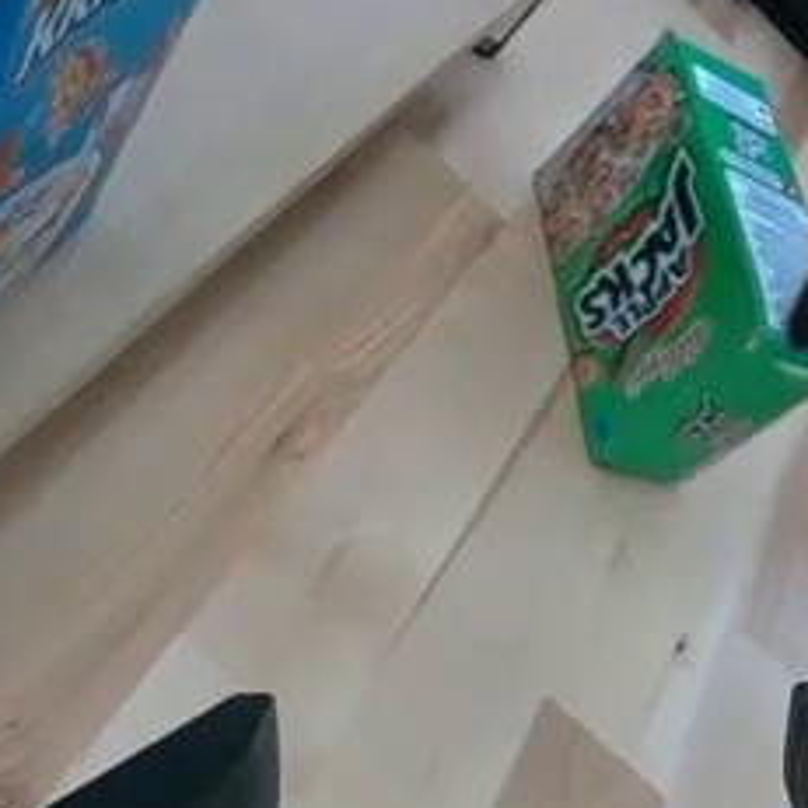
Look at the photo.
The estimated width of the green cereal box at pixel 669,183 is 3 inches.
